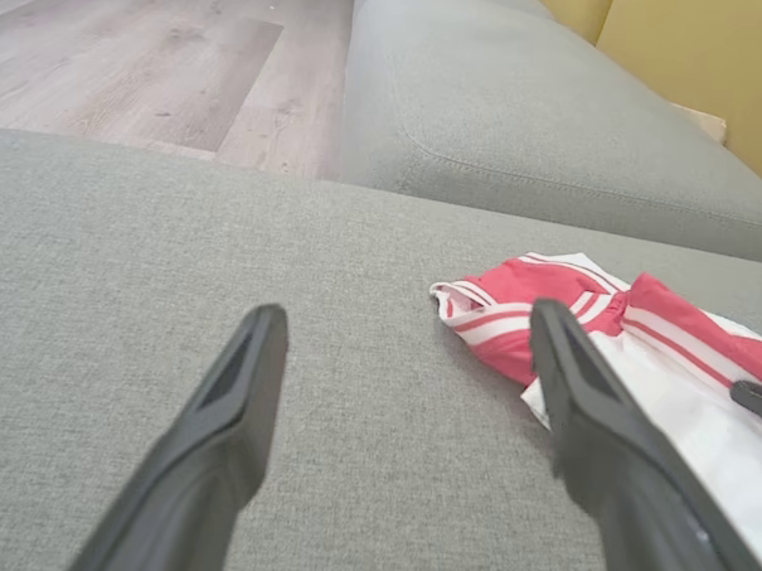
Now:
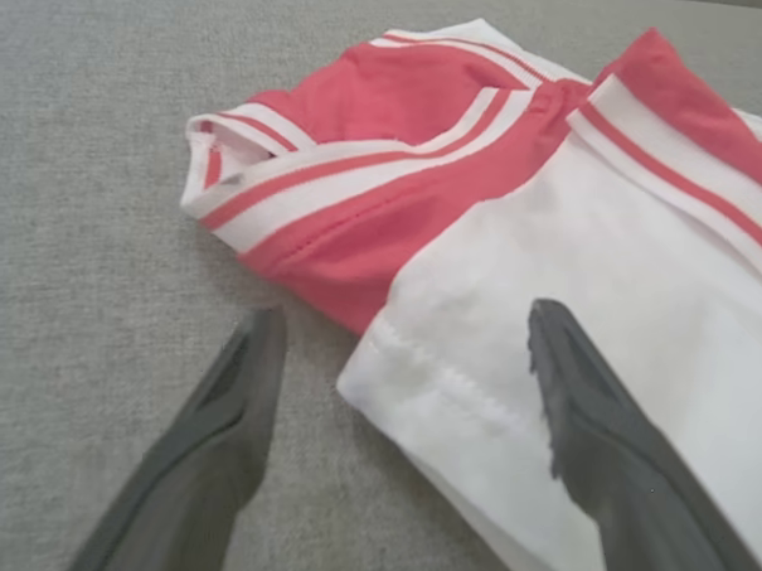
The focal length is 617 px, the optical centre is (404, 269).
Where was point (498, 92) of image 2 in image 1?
[593, 294]
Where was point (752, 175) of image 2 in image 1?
[721, 351]
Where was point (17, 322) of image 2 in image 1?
[367, 357]
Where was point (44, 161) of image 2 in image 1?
[364, 292]
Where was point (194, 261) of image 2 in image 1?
[440, 347]
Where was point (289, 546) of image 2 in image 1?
[493, 466]
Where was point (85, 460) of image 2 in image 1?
[404, 415]
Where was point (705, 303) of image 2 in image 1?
[695, 400]
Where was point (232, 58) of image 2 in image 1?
[443, 256]
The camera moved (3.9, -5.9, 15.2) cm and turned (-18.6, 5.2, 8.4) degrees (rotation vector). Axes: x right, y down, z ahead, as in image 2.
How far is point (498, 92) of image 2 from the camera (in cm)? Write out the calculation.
Same point in image 1: (593, 294)
Lens distortion: small
Corrected for the turn = (593, 294) rotated by (18.6, -5.2, -8.4) degrees = (527, 66)
Parallax in x = 527 − 498 = 29 px
Pixels from centre = 527 − 404 = 123 px
Depth = (focal length × move right − pixels from centre × move ahead) ÷ parallax = (617 × 3.9 − 123 × 15.2) ÷ 29 = (2406.3 − 1869.6) ÷ 29 = 536.7 ÷ 29 = 18.5 cm
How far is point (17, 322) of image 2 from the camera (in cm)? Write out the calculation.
Same point in image 1: (367, 357)
Lens distortion: small
Corrected for the turn = (367, 357) rotated by (18.6, -5.2, -8.4) degrees = (308, 164)
Parallax in x = 308 − 17 = 291 px
Pixels from centre = 308 − 404 = -96 px
Depth = (focal length × move right − pixels from centre × move ahead) ÷ parallax = (617 × 3.9 − (-96) × 15.2) ÷ 291 = (2406.3 − (-1459.2)) ÷ 291 = 3865.5 ÷ 291 = 13.3 cm
